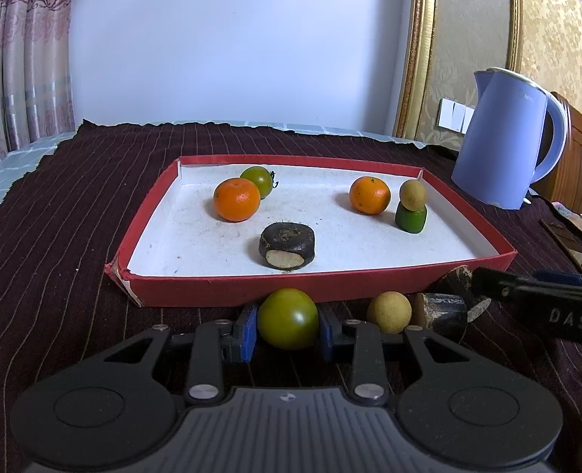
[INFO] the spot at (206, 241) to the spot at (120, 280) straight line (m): 0.09
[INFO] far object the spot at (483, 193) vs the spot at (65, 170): spot at (483, 193)
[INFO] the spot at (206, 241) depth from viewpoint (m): 0.23
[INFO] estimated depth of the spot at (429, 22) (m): 0.55
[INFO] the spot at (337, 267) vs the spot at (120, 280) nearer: spot at (120, 280)
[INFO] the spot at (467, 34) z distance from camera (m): 0.55
